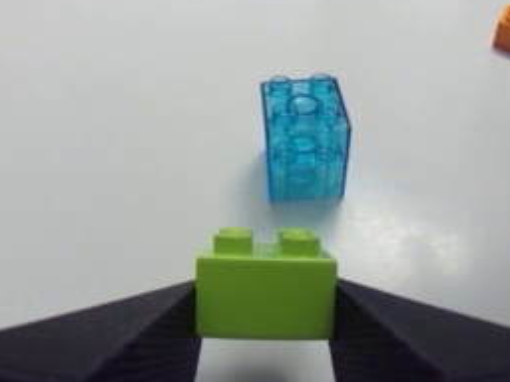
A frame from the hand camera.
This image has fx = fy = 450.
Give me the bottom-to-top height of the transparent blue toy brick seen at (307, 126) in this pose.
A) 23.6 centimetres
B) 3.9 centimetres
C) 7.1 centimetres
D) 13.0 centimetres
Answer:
B
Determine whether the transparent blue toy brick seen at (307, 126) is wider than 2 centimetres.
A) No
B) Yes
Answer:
B
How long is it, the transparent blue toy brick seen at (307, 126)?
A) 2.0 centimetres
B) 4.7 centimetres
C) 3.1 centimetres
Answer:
B
